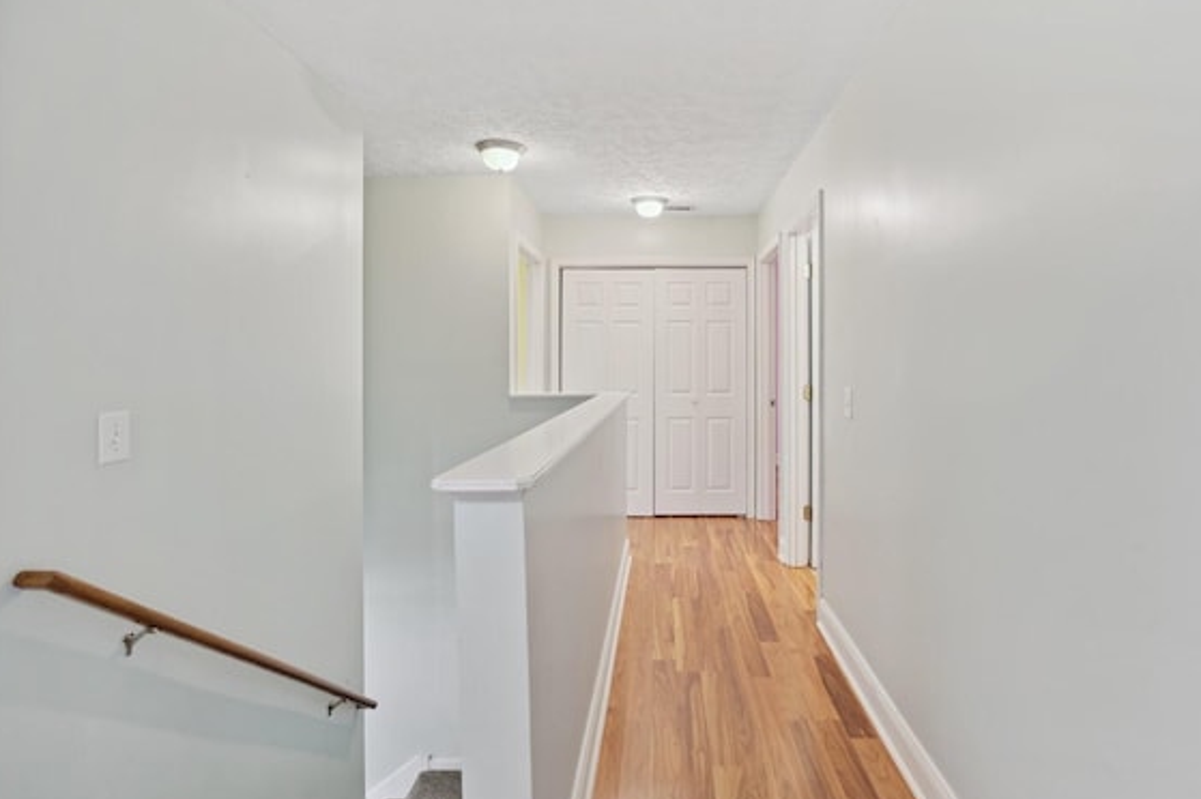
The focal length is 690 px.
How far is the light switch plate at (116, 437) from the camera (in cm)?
174.5
